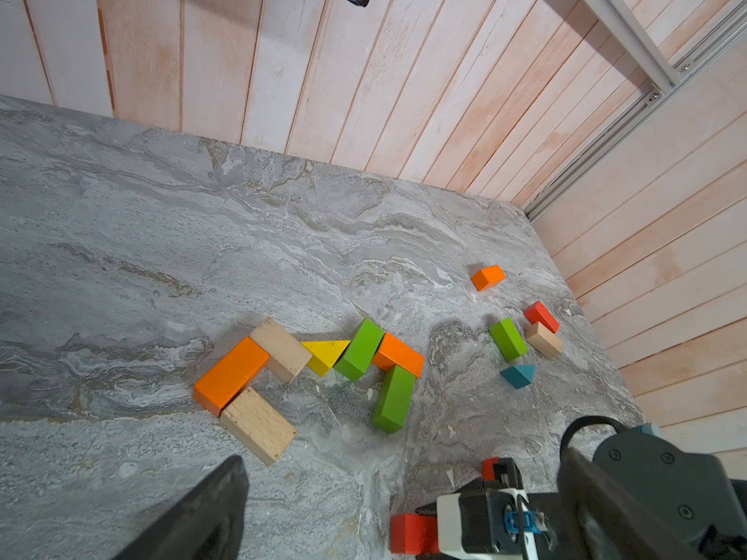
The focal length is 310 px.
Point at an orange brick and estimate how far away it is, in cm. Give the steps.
Position in the image: (231, 375)
Endpoints: (217, 363), (243, 388)
Size in the image = √((243 - 217)² + (388 - 363)²) = 36 px
True size ≈ 3.1 cm
Distance = focal length × true size / size in the image = 310 × 3.1 / 36 = 26.7 cm
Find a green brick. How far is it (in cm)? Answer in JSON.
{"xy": [362, 348], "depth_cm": 35.4}
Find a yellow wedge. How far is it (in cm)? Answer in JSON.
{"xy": [325, 353], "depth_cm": 33.1}
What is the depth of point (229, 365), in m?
0.280
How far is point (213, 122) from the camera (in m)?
0.421
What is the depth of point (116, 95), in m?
0.363
